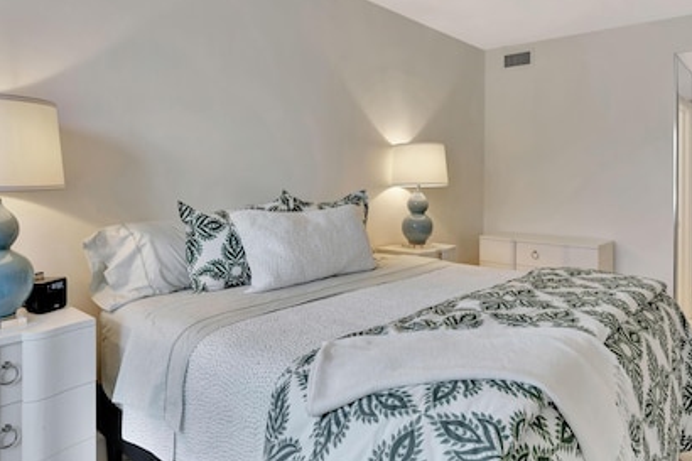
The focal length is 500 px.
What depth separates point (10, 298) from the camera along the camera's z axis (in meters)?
1.76

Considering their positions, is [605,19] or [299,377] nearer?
[299,377]

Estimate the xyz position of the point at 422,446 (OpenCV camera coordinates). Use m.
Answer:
(0.16, 0.43, 1.04)

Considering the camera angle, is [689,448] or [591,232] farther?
[591,232]

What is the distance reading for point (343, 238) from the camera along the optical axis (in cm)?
252

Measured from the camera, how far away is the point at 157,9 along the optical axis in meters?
2.48

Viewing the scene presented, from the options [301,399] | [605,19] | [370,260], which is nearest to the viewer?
[301,399]

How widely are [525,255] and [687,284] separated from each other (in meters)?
1.61

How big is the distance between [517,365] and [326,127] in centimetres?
245

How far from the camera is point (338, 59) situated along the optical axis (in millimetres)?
3384

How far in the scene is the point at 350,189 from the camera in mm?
3535

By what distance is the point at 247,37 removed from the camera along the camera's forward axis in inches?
112

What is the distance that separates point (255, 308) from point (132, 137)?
1.15m

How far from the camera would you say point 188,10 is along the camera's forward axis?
259 centimetres

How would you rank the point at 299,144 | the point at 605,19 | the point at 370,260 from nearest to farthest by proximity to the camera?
1. the point at 370,260
2. the point at 299,144
3. the point at 605,19

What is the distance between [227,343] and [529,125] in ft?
12.7

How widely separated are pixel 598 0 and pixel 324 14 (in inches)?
78.1

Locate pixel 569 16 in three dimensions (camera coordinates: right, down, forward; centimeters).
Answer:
(178, -170, 373)

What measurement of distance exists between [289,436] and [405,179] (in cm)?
263

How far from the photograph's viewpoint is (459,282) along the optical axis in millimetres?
2376

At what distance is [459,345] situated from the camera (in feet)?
4.24

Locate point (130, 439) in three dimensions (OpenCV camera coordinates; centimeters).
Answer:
(-79, 76, 198)

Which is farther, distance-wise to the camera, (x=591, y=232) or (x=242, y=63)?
(x=591, y=232)
